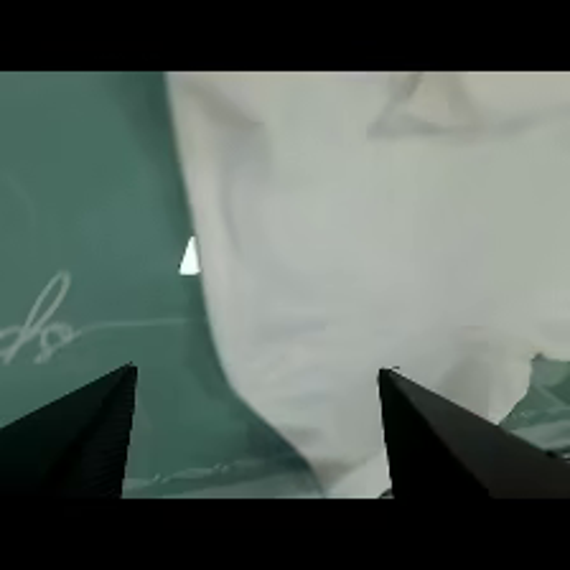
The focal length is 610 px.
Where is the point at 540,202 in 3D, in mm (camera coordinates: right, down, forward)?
(140, -47, 312)

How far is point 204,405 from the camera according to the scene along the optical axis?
304 millimetres

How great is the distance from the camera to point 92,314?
0.783ft

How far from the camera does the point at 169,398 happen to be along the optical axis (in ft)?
0.949

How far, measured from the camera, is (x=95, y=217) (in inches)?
8.38

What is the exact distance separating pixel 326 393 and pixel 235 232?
133mm

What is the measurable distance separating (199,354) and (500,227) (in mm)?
164

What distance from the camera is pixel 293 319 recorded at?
0.942ft

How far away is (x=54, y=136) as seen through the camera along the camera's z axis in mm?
191

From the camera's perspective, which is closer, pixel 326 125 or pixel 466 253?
pixel 326 125

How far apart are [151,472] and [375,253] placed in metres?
0.163

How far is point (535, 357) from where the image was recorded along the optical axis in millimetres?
422

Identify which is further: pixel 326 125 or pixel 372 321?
pixel 372 321

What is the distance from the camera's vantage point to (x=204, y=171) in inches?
8.50

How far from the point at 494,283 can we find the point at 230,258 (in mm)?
170

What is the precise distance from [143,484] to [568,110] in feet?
0.917

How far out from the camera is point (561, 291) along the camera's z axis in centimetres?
37.4

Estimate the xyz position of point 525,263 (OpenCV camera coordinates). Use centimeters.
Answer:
(14.4, -1.7, 34.0)

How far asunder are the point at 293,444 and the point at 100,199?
20.6cm

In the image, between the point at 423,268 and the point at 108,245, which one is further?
the point at 423,268

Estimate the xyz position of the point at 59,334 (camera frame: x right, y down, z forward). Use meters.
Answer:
(-0.080, 0.016, 0.238)
